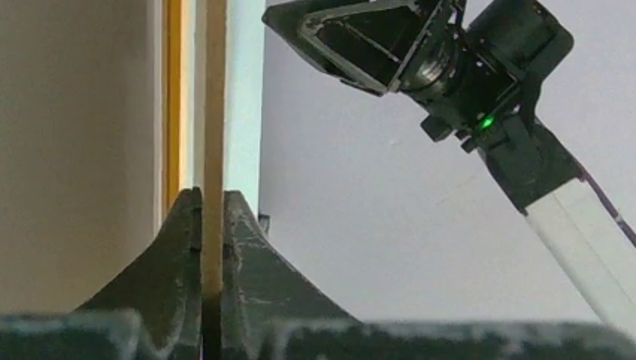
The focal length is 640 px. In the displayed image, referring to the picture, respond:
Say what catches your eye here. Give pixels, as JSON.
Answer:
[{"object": "thin board", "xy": [212, 33]}]

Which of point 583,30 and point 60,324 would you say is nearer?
point 60,324

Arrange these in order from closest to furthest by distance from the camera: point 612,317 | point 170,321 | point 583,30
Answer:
1. point 170,321
2. point 612,317
3. point 583,30

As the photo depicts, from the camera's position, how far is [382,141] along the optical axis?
85.8 cm

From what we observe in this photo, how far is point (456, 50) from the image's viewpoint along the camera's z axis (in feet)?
1.641

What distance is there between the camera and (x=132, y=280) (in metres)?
0.091

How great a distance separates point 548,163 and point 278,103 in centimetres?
39.5

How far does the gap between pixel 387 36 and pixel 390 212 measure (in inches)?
18.37

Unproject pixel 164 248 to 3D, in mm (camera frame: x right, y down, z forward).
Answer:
(-25, 11, 105)

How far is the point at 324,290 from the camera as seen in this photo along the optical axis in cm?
96.3

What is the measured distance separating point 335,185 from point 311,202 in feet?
0.138

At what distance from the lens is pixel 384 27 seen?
456 millimetres

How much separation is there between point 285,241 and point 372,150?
0.188 meters

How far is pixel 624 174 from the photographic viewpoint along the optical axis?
2.762ft

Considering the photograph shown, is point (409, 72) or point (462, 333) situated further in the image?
point (409, 72)

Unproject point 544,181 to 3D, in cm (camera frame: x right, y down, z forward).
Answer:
(17.6, -0.1, 54.2)

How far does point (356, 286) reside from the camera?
95.3 centimetres

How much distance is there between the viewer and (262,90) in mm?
842
